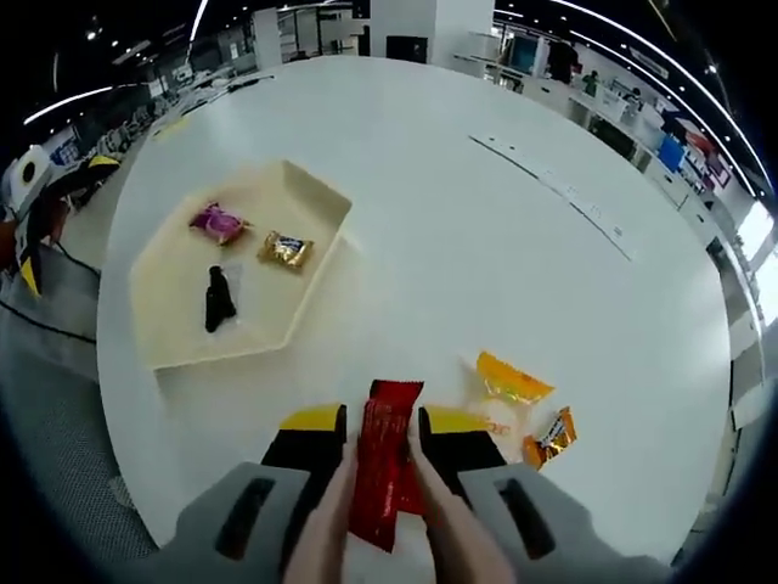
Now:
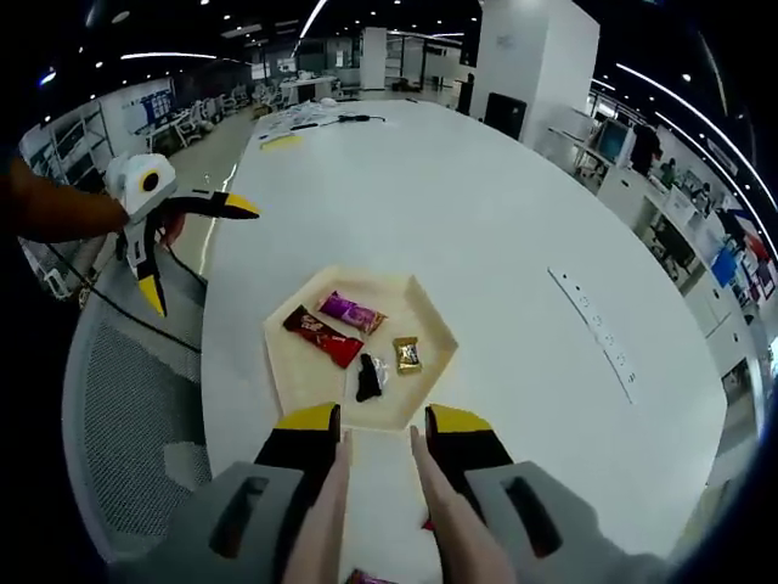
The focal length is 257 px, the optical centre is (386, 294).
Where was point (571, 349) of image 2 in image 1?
[529, 202]
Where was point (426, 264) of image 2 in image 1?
[311, 157]
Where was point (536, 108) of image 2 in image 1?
[438, 40]
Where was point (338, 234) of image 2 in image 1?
[216, 168]
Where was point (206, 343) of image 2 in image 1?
[99, 332]
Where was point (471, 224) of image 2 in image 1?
[365, 117]
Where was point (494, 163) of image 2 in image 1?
[391, 77]
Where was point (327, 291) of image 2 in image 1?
[196, 211]
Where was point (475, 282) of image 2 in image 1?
[377, 157]
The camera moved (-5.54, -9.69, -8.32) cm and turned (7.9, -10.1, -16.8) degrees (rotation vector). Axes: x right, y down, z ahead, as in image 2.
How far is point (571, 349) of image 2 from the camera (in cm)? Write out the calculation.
In image 1: (529, 202)
Lens distortion: too large to triangulate
Estimated depth ~ 30.1 cm
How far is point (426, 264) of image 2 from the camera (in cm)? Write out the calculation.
In image 1: (311, 157)
Lens distortion: too large to triangulate
Estimated depth ~ 39.1 cm
